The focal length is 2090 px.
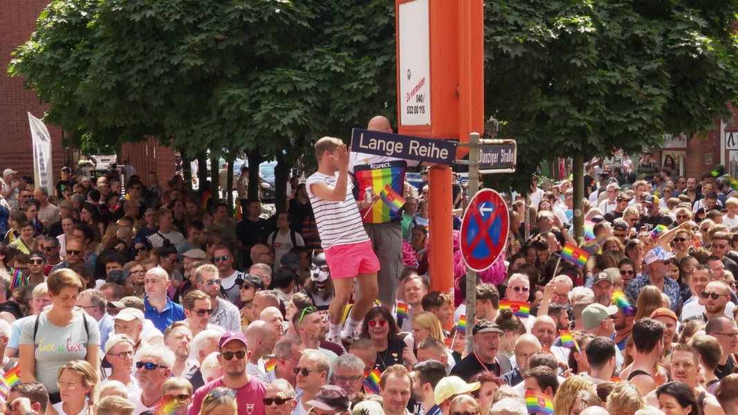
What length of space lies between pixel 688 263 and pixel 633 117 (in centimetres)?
377

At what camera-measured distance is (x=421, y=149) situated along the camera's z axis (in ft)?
53.4

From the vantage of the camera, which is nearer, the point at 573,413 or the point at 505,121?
the point at 573,413

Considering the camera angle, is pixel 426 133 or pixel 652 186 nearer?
pixel 426 133

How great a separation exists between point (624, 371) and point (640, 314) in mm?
2743

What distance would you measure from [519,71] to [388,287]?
7652 millimetres

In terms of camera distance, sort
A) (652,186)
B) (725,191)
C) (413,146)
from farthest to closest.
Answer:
(652,186) > (725,191) > (413,146)

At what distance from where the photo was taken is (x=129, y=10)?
27.4 m

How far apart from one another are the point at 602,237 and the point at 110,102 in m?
6.81

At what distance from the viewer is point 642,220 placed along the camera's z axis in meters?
33.9

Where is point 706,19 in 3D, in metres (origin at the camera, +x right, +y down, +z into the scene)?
(4.90, -2.74, 30.27)

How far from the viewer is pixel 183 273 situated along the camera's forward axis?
26230 mm

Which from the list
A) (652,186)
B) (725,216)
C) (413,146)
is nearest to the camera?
(413,146)

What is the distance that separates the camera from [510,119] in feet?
94.4

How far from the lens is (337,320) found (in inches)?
728

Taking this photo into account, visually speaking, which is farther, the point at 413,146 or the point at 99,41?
the point at 99,41

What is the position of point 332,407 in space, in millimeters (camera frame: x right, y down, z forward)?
(-234, 1278, 13310)

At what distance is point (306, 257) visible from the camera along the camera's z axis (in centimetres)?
2809

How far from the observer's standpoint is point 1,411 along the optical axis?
46.0 feet

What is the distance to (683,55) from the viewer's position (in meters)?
28.0

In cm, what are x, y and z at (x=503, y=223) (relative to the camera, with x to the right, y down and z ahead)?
(100, 12, 1546)

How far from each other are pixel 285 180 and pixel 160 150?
26.1 m

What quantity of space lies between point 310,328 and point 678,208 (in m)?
15.3
